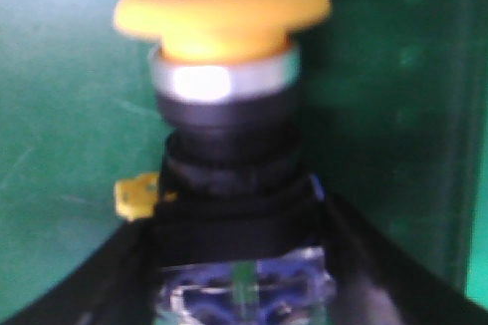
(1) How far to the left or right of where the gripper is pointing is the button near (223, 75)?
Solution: left 0.4 cm
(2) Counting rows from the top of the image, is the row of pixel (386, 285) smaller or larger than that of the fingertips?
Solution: larger
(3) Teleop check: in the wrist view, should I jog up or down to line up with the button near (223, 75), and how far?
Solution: up 4.7 cm
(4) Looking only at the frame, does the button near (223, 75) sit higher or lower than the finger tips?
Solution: higher
